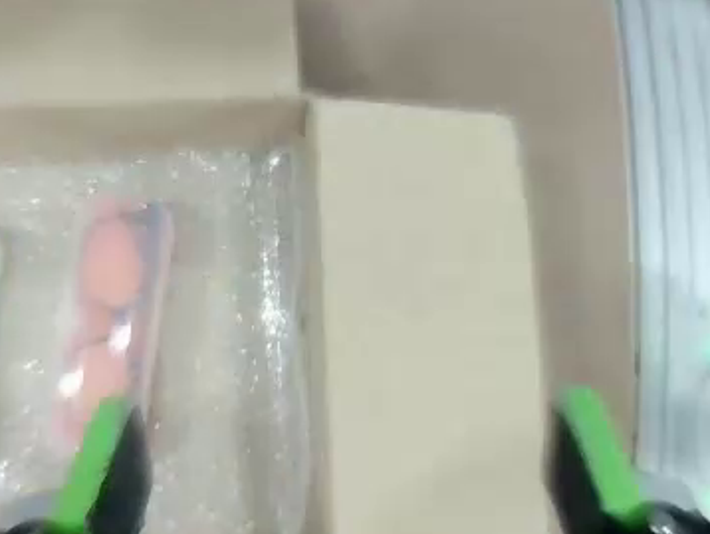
the spot at pixel (671,116) or the spot at pixel (302,191) nearer camera: the spot at pixel (302,191)
the pinkish-red case @ (110,320) observed depth: 0.430 meters
the spot at pixel (651,141) depth from viewpoint: 0.647 meters
the spot at pixel (685,423) or the spot at pixel (609,249) nearer camera: the spot at pixel (609,249)
depth at the spot at pixel (135,219): 0.440 meters
the spot at pixel (199,350) z-depth: 0.436 meters
the pinkish-red case @ (110,320) ↔ the spot at pixel (671,116) distance: 0.547 meters
